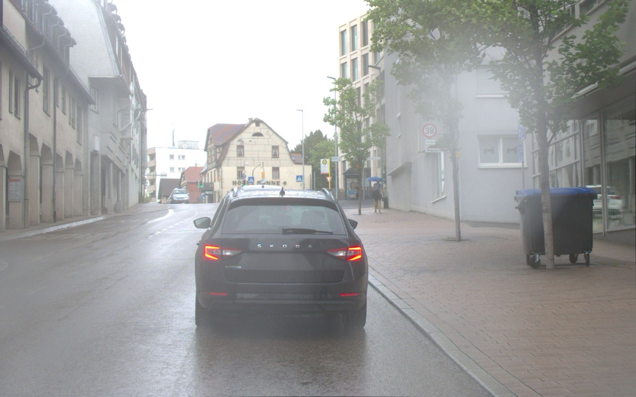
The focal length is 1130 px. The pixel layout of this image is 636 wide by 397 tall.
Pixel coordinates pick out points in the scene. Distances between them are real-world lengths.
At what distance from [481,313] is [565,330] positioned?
1677 mm

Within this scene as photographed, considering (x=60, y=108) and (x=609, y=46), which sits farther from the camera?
(x=60, y=108)

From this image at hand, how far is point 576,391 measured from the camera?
823 centimetres

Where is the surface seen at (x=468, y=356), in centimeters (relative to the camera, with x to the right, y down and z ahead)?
(134, 143, 1003)

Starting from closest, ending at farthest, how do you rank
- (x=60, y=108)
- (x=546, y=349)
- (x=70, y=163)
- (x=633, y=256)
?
(x=546, y=349)
(x=633, y=256)
(x=60, y=108)
(x=70, y=163)

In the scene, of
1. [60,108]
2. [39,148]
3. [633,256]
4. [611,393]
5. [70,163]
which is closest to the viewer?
[611,393]

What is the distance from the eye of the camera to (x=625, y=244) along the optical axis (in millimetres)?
23924

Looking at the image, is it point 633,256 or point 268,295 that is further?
point 633,256

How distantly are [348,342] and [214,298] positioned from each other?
4.37ft

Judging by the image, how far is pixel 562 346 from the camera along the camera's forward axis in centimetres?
1046

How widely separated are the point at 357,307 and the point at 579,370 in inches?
91.8

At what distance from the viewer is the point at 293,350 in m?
10.6

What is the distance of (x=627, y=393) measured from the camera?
8.13 m

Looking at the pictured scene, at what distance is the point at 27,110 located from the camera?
4183 centimetres

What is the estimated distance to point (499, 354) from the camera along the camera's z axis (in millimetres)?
10233

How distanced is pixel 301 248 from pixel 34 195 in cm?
3351

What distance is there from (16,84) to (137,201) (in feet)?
126

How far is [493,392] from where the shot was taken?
8393 mm

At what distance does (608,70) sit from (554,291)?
5557 mm

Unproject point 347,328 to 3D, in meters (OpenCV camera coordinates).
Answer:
(0.30, 1.24, 10.60)

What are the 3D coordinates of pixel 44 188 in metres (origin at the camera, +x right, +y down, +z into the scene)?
(-10.99, -0.25, 46.00)

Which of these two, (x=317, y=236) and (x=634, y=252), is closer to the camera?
(x=317, y=236)

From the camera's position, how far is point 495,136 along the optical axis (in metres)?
44.1
